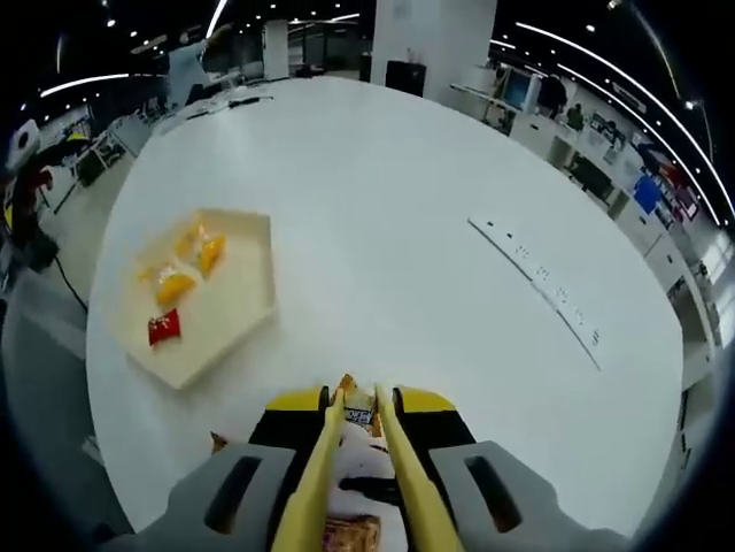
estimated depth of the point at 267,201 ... 31.6 centimetres.
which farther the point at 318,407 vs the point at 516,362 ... The point at 516,362.
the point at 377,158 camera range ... 41.0 centimetres.
